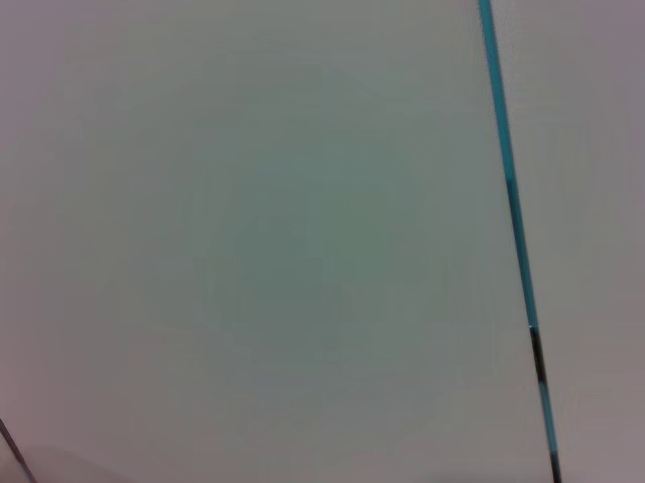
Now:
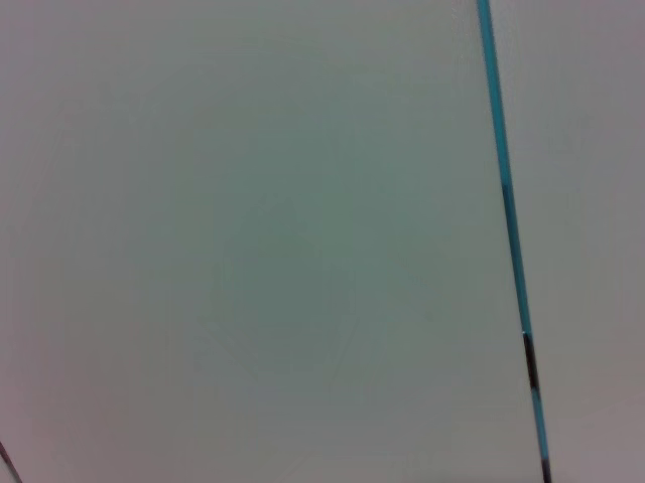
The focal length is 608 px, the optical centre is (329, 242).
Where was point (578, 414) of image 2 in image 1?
[586, 407]
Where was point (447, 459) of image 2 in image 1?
[456, 455]
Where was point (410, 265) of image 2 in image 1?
[415, 261]
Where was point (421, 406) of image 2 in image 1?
[429, 402]
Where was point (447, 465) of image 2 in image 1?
[456, 461]
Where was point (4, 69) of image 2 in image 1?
out of view
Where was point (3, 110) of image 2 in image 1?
out of view
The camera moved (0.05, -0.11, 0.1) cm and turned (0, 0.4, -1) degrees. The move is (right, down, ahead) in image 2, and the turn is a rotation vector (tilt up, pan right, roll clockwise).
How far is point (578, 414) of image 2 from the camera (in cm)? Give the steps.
Same point in image 1: (586, 407)
Lens distortion: small
Corrected for the turn = (586, 407) rotated by (0, -0.4, 1) degrees = (578, 411)
Shift in y = 411 - 414 = -3 px, too small to triangulate
Estimated depth ≈ 38.5 cm
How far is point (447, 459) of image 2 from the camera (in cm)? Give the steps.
Same point in image 1: (456, 455)
Lens distortion: small
Corrected for the turn = (456, 455) rotated by (0, -0.4, 1) degrees = (448, 457)
Shift in y = 457 - 459 = -2 px, too small to triangulate
Estimated depth ≈ 42.0 cm
